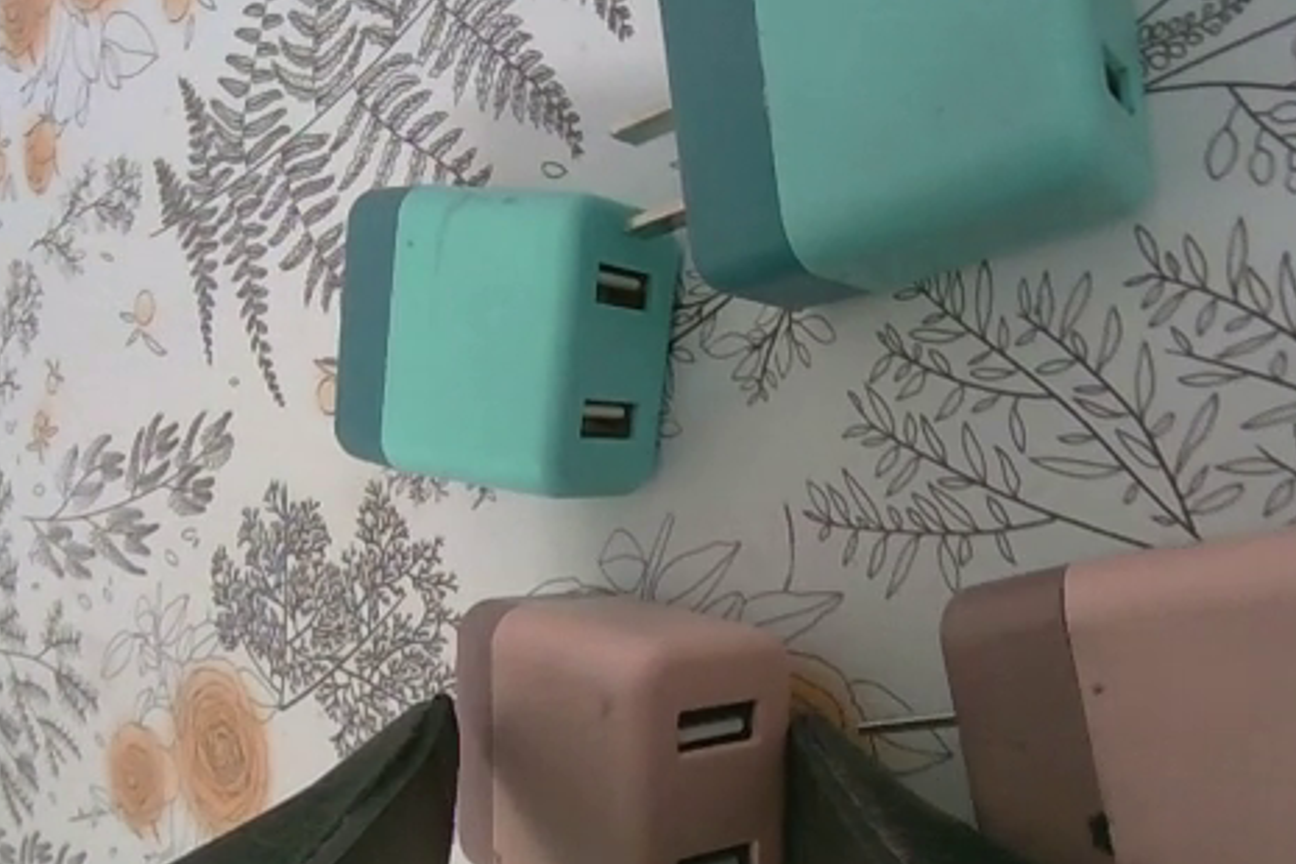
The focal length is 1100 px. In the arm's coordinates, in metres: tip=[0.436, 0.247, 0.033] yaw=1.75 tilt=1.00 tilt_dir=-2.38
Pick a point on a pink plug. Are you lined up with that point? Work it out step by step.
Pink plug: pixel (625, 798)
Spot straight below the gripper: (617, 735)
Offset right in the picture: about 0.017 m
Offset up in the picture: about -0.002 m
Picture right, in the arm's axes = (cos(yaw), sin(yaw)) = (cos(1.75), sin(1.75)) = (-0.178, 0.984)
Picture up, in the arm's axes = (-sin(yaw), cos(yaw)) = (-0.984, -0.178)
Move = offset right * picture right + offset up * picture up = 0.017 * (-0.178, 0.984) + (-0.002) * (-0.984, -0.178) = (-0.001, 0.017) m
New position = tip + move = (0.436, 0.247) + (-0.001, 0.017) = (0.435, 0.264) m
Length of the move = sqrt((-0.001)^2 + 0.017^2) = 0.017 m
Lined up (within 0.02 m)? 0.017 < 0.02, so yes
